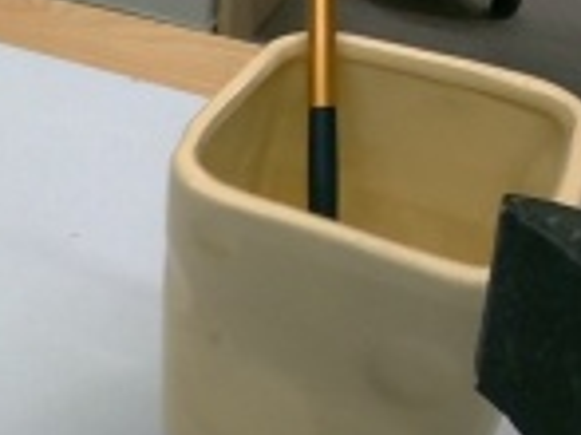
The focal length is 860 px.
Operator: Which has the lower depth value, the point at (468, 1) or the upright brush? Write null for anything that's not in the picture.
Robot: The upright brush.
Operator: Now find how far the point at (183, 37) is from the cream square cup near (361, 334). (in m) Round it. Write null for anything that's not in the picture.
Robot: 0.34 m.
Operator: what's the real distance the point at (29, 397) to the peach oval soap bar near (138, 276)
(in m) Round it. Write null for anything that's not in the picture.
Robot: null
